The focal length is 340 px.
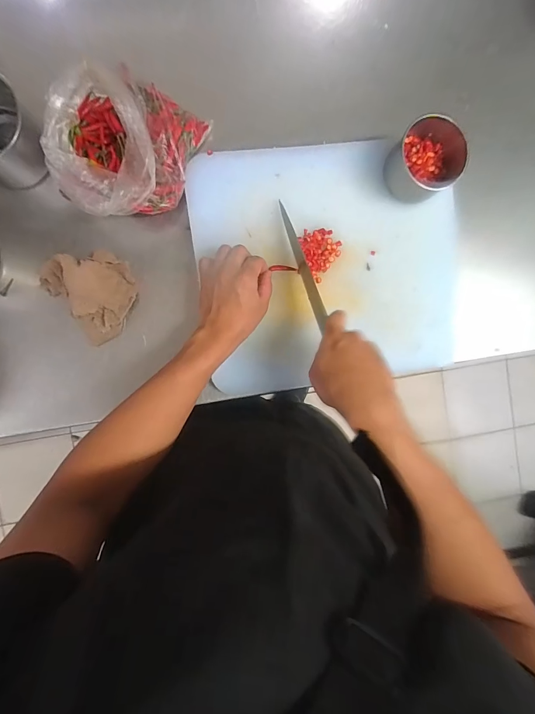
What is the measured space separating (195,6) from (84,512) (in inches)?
26.65

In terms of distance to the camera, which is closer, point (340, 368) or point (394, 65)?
point (340, 368)

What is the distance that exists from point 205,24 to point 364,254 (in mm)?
407

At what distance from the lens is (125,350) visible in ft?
1.669

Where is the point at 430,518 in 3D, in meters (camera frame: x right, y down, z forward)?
(0.153, 0.151, 0.323)

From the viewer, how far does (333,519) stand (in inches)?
10.29

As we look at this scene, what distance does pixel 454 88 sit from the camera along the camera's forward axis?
0.541 meters

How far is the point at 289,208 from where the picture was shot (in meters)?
0.496

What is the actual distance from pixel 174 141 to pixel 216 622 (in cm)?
49.9

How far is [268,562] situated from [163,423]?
0.715 ft

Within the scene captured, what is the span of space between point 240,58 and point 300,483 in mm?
593

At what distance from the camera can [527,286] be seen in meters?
0.571

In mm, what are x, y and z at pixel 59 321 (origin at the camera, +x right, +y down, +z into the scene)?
(-305, -53, 505)

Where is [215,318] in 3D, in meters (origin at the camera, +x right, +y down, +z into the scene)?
(-0.065, -0.048, 0.430)

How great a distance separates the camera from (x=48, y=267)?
478 mm

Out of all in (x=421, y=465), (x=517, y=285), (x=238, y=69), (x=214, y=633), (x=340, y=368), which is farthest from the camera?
(x=517, y=285)

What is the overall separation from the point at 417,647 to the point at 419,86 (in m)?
0.701

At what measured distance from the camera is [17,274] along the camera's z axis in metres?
0.498

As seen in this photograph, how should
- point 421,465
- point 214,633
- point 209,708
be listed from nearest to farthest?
point 209,708, point 214,633, point 421,465

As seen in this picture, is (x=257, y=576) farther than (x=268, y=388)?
No

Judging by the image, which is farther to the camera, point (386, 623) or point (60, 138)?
point (60, 138)

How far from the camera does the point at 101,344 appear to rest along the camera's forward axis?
50.2 cm

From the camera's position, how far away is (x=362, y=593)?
19.8cm
